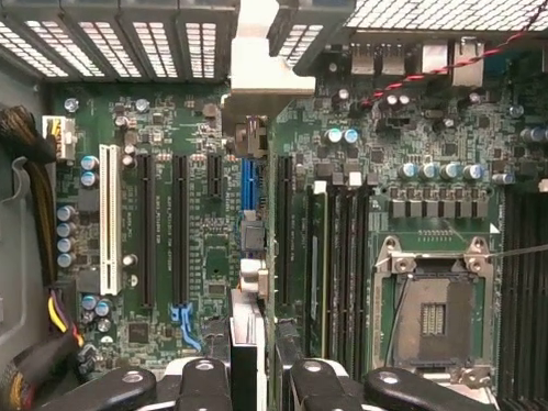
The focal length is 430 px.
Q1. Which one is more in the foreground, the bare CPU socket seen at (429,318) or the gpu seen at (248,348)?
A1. the gpu

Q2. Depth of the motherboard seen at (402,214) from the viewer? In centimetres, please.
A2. about 25.7 centimetres

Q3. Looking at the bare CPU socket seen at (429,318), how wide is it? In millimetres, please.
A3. about 46 millimetres

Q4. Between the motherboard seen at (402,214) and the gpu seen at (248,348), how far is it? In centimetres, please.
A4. about 16.4 centimetres

